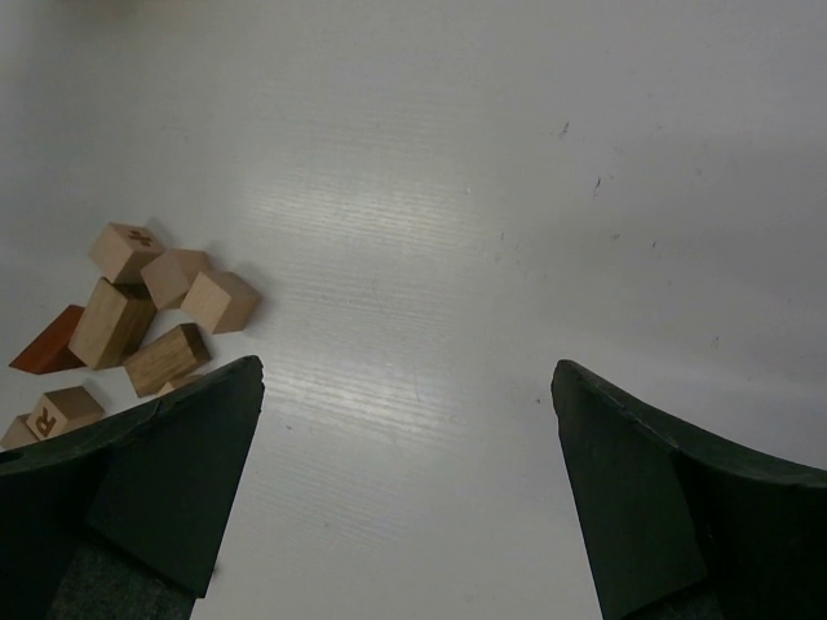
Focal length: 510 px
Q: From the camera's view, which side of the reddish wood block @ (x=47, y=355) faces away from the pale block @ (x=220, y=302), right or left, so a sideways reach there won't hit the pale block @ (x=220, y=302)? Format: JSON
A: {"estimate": "left"}
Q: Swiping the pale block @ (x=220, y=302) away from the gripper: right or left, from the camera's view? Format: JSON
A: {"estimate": "left"}
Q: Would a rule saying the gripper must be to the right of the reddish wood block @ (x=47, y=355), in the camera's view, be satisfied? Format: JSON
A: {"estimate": "yes"}
